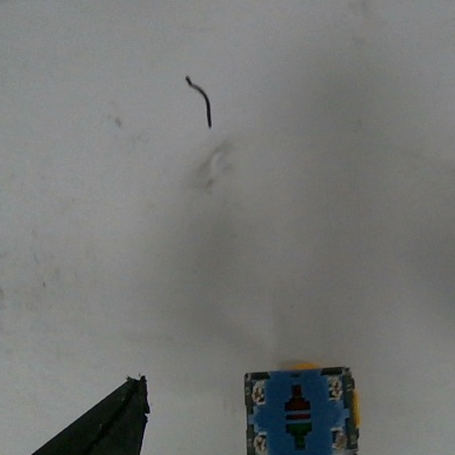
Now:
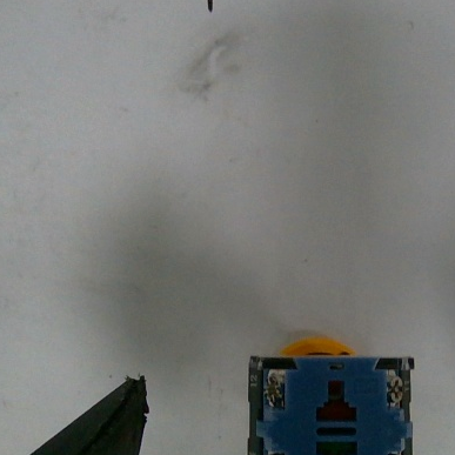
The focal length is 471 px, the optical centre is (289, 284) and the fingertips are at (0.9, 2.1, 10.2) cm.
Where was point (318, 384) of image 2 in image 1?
[284, 387]
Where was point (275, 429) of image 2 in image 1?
[259, 418]
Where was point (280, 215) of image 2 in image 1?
[270, 274]
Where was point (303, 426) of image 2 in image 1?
[277, 415]
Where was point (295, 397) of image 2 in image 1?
[271, 397]
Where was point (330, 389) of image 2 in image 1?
[293, 390]
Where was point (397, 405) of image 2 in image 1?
[338, 398]
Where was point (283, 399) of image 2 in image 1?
[264, 398]
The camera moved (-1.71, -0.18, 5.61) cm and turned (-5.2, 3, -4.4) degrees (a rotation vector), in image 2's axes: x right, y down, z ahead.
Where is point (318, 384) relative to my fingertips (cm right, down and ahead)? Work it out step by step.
Match in image 1: (284, 387)
Lens distortion: small
Without the rotation = (284, 387) rotated by (5.2, -3, 4.4) degrees = (253, 342)
Disparity in x = 253 - 318 = -65 px
Pixels from centre = 253 - 289 = -36 px
Depth = (focal length · move right - pixels from centre · move ahead) / disparity = (471 · (-1.71) - (-36) · 5.61) / (-65) = (-805.41 - (-201.96)) / (-65) = -603.45 / (-65) = 9.3 cm
Right of the camera = (x - centre x) · depth / focal length = (318 - 289) · 9.3 / 471 = 0.6 cm
Down from the camera = (y - centre y) · depth / focal length = (384 - 284) · 9.3 / 471 = 2.0 cm
From the fingertips = (right, down, depth) - fingertips = (0.6, 2.0, 9.3) - (0.9, 2.1, 10.2) = (-0.3, -0.1, -0.9) cm
Between the fingers? yes
